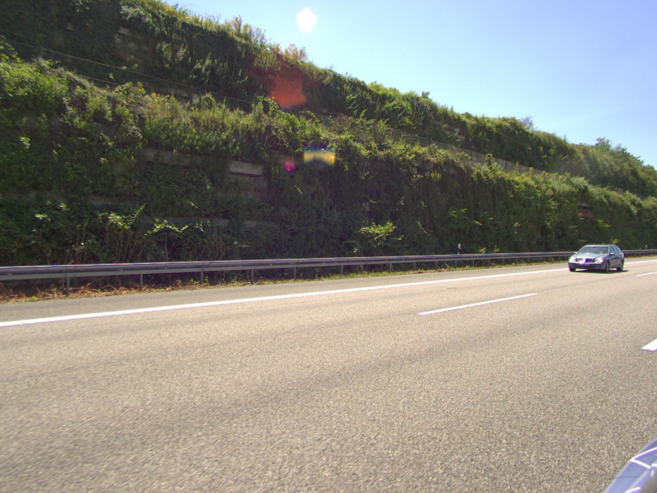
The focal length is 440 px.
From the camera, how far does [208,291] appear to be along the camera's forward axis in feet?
40.0

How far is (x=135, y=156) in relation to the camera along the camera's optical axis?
51.1ft

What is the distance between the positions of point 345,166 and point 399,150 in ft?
18.0

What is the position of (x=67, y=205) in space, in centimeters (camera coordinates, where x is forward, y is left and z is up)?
(1352, 841, 126)

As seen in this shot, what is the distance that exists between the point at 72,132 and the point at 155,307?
27.1ft

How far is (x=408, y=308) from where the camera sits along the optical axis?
9840 mm

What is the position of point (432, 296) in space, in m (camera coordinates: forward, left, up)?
(11.91, -2.70, -1.26)

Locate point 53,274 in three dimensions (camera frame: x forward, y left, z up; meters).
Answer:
(10.68, 6.98, -0.68)

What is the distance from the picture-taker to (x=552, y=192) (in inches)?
1752

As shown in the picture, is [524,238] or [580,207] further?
[580,207]

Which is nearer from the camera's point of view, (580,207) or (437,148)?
(437,148)

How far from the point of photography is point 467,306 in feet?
33.3

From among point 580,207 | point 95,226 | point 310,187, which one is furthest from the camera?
point 580,207

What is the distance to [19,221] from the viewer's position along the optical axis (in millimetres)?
12554

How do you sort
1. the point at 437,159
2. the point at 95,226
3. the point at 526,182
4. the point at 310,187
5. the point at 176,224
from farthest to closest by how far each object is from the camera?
1. the point at 526,182
2. the point at 437,159
3. the point at 310,187
4. the point at 176,224
5. the point at 95,226

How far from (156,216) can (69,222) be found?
120 inches

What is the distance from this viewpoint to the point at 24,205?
42.9ft

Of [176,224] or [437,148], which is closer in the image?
[176,224]

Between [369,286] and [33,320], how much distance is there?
9310mm

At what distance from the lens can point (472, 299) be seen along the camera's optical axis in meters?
11.3

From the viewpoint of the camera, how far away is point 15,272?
10.1m

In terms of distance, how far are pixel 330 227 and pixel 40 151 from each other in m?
12.8

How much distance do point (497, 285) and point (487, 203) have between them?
20.7m
